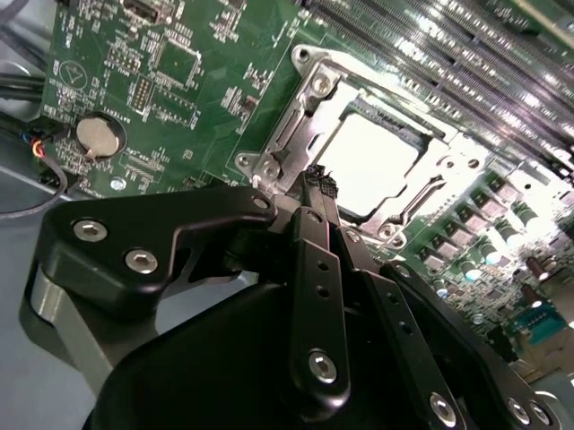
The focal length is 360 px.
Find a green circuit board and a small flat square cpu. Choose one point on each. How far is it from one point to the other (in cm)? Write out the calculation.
Green circuit board: pixel (117, 54), depth ≈ 15.1 cm
Small flat square cpu: pixel (369, 163), depth ≈ 16.3 cm
Offset in the image plane ≈ 12.0 cm
Depth offset = 16.3 - 15.1 = 1.2 cm
Distance = √(offset in the image plane² + depth offset²) = √(12.0² + 1.2²) = 12.1 cm
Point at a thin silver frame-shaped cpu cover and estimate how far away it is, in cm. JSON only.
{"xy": [316, 85], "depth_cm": 14.7}
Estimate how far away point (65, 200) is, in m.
0.185
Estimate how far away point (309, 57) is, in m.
0.146
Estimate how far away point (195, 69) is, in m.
0.152
